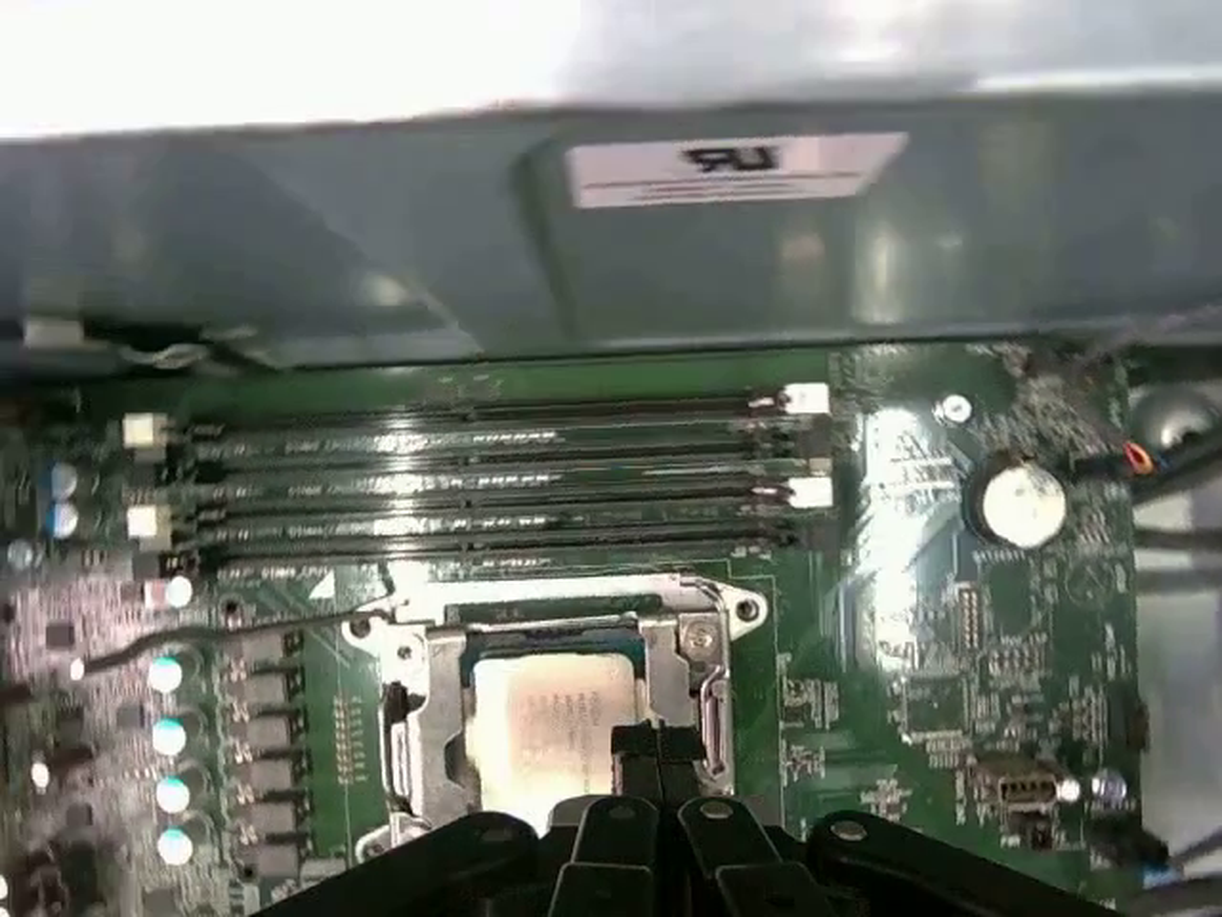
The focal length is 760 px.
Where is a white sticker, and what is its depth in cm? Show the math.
Location: (837, 163)
Edges: (570, 177), (888, 163)
Apparent span = √((888 - 570)² + (177 - 163)²) = 318 px
Physical span ≈ 3.2 cm
Depth = focal length · physical span / apparent span = 760 · 3.2 / 318 = 7.6 cm
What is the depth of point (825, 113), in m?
0.07
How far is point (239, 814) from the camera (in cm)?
18.8
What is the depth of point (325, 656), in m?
0.19
